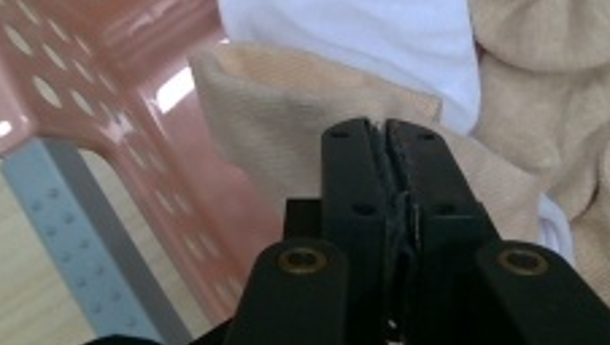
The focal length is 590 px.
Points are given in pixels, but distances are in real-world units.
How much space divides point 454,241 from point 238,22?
0.129 m

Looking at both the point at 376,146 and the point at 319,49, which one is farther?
the point at 319,49

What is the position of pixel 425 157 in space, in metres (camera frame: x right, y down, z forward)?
(0.021, -0.003, 0.102)

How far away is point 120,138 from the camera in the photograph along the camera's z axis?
0.538 ft

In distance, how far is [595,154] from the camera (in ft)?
0.582

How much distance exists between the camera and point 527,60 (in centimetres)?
18.0

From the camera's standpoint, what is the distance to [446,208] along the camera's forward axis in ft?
0.279

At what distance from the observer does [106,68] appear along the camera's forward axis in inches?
7.61

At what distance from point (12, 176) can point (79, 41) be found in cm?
7.8

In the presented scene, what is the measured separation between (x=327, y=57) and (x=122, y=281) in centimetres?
9.2

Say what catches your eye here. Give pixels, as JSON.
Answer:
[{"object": "beige sock", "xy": [295, 122]}]

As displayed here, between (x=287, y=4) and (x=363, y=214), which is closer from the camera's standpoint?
(x=363, y=214)

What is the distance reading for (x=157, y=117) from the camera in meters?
0.203

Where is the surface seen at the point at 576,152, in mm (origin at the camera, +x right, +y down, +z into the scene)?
(86, -6, 182)

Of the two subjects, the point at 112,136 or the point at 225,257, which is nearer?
the point at 112,136

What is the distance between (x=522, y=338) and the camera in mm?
61

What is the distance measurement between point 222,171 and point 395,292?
4.73 inches

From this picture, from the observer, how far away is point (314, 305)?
6.6 centimetres
